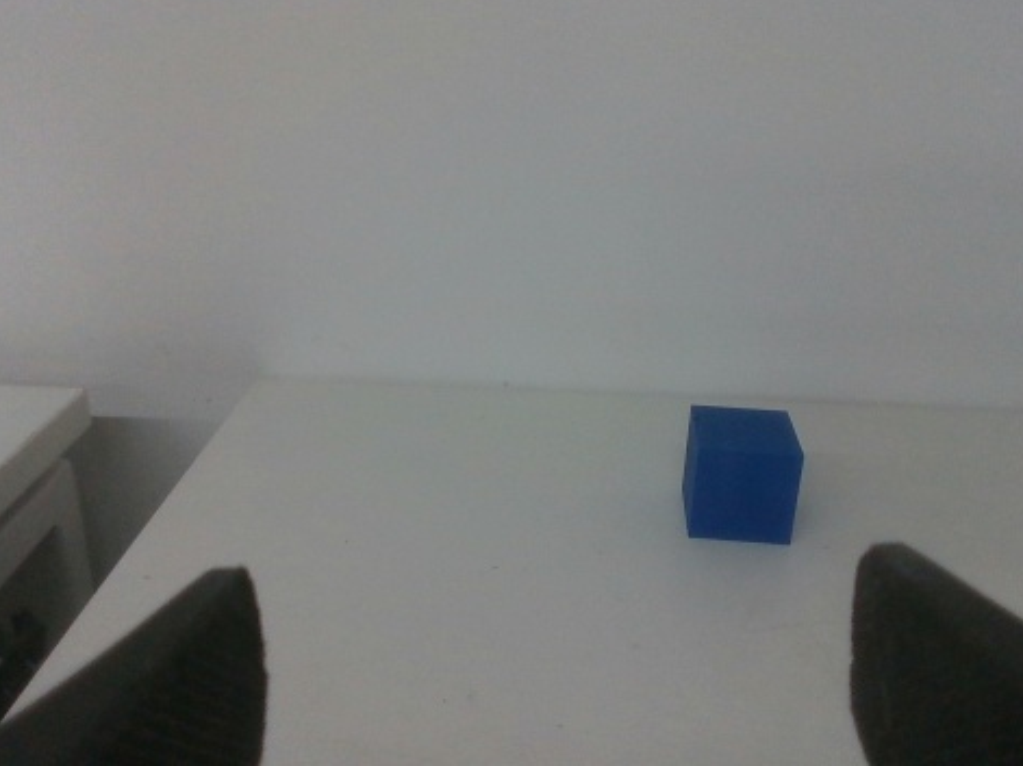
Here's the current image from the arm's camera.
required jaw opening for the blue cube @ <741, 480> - 0.057 m
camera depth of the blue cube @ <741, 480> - 0.484 m
